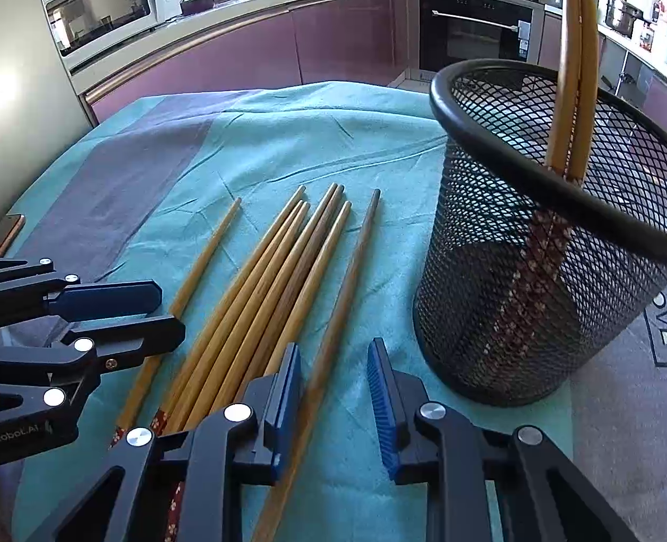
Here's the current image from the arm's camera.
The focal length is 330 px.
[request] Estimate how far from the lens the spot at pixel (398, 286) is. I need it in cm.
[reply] 14.6 centimeters
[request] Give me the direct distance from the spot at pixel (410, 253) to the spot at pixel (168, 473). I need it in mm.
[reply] 135 millimeters
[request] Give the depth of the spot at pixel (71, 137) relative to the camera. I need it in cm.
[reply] 35.4 centimeters
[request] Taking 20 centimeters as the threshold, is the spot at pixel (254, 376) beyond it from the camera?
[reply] no
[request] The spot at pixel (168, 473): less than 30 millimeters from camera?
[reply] no
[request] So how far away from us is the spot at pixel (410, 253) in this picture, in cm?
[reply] 15.6 centimeters
